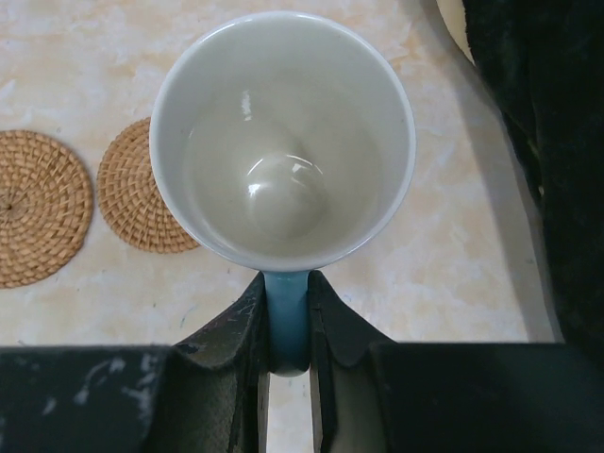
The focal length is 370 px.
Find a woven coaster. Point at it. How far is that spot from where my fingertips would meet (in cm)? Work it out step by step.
Where the fingertips would meet: pixel (292, 279), depth ≈ 14.9 cm
Woven coaster: pixel (44, 181), depth ≈ 24.5 cm
Ahead = object depth - fingertip depth = 24.5 - 14.9 = 9.6 cm
Right of the fingertips ≈ -16.9 cm
Down from the fingertips ≈ -5.2 cm
Straight-line distance = sqrt(ahead^2 + right^2 + down^2) = sqrt(9.6^2 + (-16.9)^2 + (-5.2)^2) = 20.1 cm
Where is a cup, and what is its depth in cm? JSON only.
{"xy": [281, 136], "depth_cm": 15.2}
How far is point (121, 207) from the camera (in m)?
0.246
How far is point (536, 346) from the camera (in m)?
0.035
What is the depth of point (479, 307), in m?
0.261
